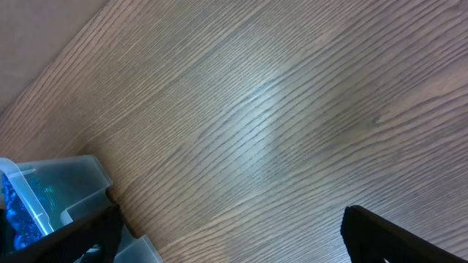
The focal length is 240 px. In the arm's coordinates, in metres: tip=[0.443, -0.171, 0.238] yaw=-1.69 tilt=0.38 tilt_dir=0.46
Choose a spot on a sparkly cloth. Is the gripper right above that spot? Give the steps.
Sparkly cloth: at (28, 236)
Spot straight below the gripper: (270, 136)
Error right in the image ≈ -0.297 m
Error up in the image ≈ -0.125 m
Image right, in the arm's axes = (cos(yaw), sin(yaw)) = (cos(-1.69), sin(-1.69)) = (-0.119, -0.993)
Image up, in the arm's axes = (-sin(yaw), cos(yaw)) = (0.993, -0.119)
Move = error right × image right + error up × image up = -0.297 × (-0.119, -0.993) + (-0.125) × (0.993, -0.119) = (-0.089, 0.310) m
New position = tip + move = (0.443, -0.171) + (-0.089, 0.310) = (0.354, 0.139) m
Distance to move = √((-0.089)² + 0.310²) = 0.323 m
Lined up (within 0.02 m)? 0.323 ≥ 0.02, so no
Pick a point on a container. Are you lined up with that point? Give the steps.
Container: at (61, 185)
Spot straight below the gripper: (270, 136)
Error right in the image ≈ -0.285 m
Error up in the image ≈ -0.070 m
Image right, in the arm's axes = (cos(yaw), sin(yaw)) = (cos(-1.69), sin(-1.69)) = (-0.119, -0.993)
Image up, in the arm's axes = (-sin(yaw), cos(yaw)) = (0.993, -0.119)
Move = error right × image right + error up × image up = -0.285 × (-0.119, -0.993) + (-0.070) × (0.993, -0.119) = (-0.036, 0.291) m
New position = tip + move = (0.443, -0.171) + (-0.036, 0.291) = (0.407, 0.120) m
Distance to move = √((-0.036)² + 0.291²) = 0.293 m
Lined up (within 0.02 m)? 0.293 ≥ 0.02, so no
